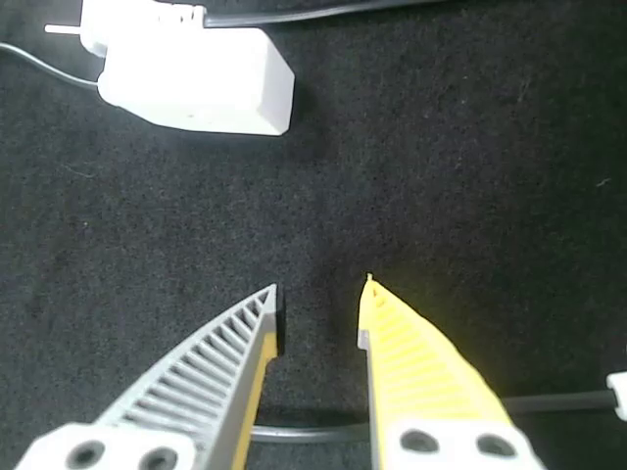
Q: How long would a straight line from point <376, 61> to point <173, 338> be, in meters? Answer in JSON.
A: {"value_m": 0.141}
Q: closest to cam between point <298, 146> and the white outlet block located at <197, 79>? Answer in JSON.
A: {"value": "white outlet block located at <197, 79>"}
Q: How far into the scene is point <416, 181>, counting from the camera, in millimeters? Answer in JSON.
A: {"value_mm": 165}
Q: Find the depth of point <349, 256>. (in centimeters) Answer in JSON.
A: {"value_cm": 17.1}
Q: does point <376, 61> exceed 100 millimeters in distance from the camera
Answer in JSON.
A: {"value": true}
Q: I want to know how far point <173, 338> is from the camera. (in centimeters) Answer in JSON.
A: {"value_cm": 18.9}
